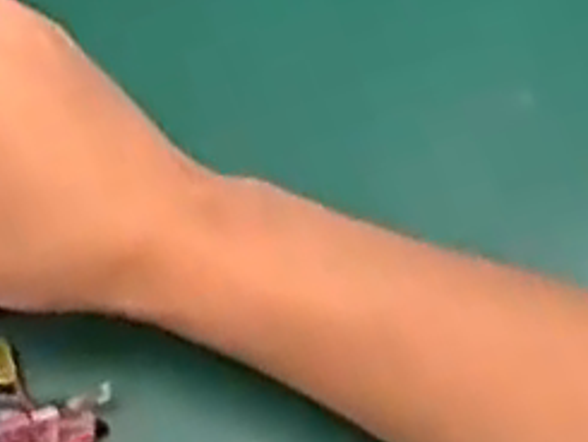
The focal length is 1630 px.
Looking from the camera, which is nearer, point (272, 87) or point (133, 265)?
point (133, 265)

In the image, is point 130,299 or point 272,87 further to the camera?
point 272,87

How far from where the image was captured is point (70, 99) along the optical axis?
444mm

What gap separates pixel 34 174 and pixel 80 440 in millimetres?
92

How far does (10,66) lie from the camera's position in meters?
0.436

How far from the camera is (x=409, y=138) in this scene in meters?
0.614

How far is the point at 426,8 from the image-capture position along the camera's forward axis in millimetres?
606

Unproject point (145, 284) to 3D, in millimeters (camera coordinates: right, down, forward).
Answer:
(-41, 17, 444)

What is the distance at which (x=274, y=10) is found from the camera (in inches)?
24.04

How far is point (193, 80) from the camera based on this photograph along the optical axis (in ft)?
2.025

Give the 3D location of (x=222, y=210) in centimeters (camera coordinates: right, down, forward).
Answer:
(-2.0, -0.3, 45.5)

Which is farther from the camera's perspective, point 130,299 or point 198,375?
point 198,375

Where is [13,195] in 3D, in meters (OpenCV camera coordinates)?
(-0.075, -0.007, 0.429)

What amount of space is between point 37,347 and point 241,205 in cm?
9.1

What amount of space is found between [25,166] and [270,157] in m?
0.200

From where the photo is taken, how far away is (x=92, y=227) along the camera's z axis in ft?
1.436

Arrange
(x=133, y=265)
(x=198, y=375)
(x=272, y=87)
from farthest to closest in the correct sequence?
(x=272, y=87)
(x=198, y=375)
(x=133, y=265)

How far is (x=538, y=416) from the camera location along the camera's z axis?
43.5 centimetres

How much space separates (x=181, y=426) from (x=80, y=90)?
0.115m

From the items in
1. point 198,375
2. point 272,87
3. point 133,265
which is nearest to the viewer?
point 133,265

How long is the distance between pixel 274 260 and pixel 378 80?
17.8 cm

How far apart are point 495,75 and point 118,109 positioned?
0.193 meters

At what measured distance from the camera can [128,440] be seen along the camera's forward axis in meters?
0.497
